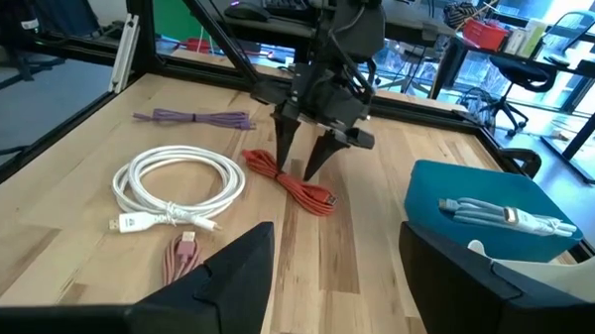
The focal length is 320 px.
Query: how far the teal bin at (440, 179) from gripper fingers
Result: 15.1 in.
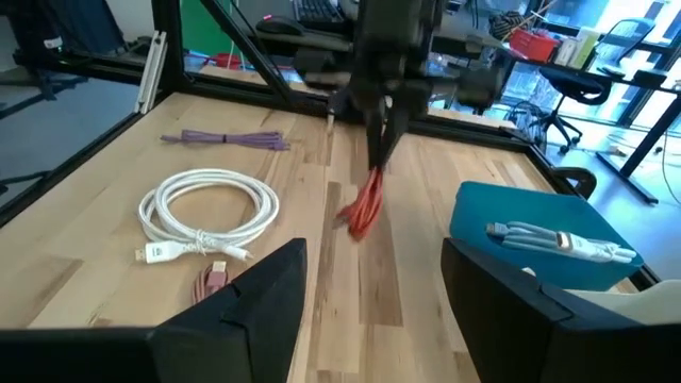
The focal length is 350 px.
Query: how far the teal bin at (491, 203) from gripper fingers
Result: 15.3 in.
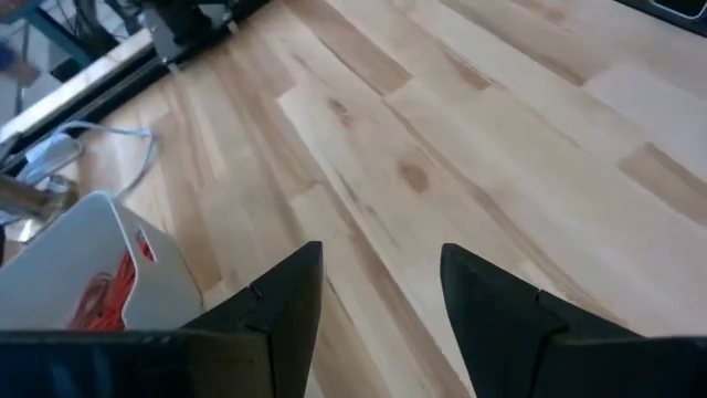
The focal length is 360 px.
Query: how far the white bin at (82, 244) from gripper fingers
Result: 14.0 in.
